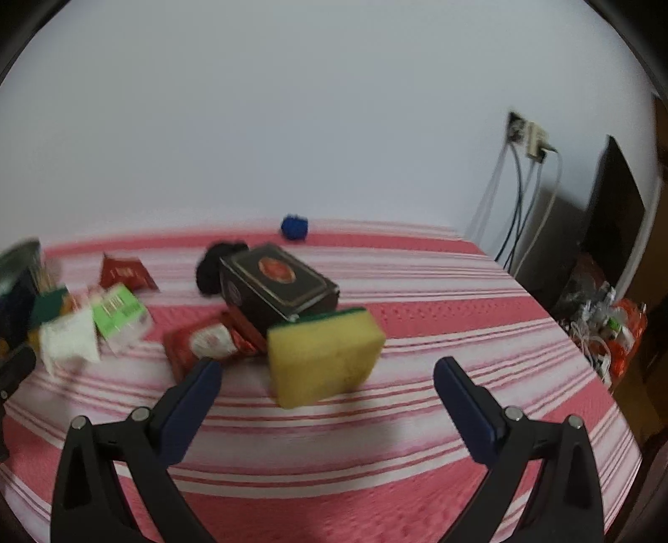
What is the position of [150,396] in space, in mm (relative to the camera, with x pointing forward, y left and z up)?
(133, 132, -88)

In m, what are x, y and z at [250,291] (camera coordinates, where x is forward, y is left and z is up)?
(0.183, 0.062, -0.014)

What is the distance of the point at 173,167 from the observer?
0.32 meters

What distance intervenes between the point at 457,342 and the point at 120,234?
1.725ft

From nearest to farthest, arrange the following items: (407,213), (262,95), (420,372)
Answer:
(420,372)
(262,95)
(407,213)

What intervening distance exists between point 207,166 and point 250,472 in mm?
395

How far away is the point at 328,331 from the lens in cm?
14.4

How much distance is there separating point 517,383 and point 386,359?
14.0 cm

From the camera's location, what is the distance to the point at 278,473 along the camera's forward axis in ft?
0.37

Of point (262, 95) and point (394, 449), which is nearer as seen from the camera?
point (394, 449)

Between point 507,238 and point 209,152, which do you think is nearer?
point 209,152

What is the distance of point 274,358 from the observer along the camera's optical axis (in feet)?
0.43

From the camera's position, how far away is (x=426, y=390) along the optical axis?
0.579 feet

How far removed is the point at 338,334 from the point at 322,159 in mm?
330

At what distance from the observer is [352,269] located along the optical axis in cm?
31.4

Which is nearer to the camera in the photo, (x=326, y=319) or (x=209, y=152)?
(x=326, y=319)

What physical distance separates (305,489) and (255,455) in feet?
0.12

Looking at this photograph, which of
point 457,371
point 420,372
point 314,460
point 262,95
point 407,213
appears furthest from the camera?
point 407,213

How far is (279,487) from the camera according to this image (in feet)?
0.35

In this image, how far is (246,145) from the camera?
0.34 m

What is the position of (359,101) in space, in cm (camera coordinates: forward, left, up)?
(34.6, -4.2, 27.4)

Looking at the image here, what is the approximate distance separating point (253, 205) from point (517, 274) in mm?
848

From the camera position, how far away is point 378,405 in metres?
0.16
